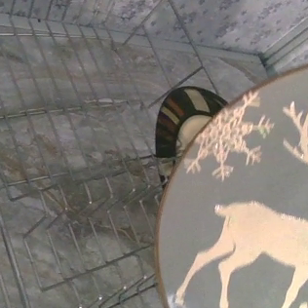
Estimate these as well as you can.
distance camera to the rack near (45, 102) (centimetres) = 46.4
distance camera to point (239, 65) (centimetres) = 80.8
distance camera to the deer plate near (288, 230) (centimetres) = 21.9
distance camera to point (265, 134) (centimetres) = 20.6
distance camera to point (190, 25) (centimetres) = 70.9
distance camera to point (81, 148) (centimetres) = 46.6
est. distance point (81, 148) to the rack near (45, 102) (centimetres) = 7.2
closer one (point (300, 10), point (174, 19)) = point (174, 19)
